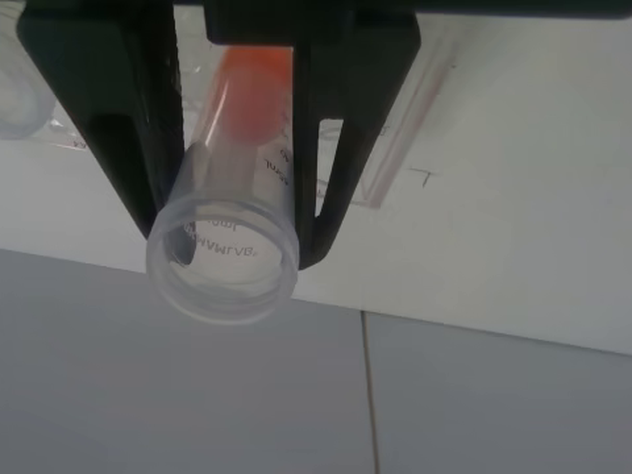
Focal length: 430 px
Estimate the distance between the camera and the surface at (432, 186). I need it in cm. 28.4 centimeters
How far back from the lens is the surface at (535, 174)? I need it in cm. 27.8 centimeters
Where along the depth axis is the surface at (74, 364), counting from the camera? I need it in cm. 28.4 centimeters
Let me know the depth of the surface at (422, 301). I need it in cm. 37.7 centimeters
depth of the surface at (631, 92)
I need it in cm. 23.9 centimeters
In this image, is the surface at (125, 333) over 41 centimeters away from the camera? Nope
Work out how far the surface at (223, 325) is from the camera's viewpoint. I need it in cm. 33.5 centimeters
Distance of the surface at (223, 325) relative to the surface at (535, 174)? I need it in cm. 24.4 centimeters
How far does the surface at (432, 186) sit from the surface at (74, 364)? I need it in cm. 27.2 centimeters
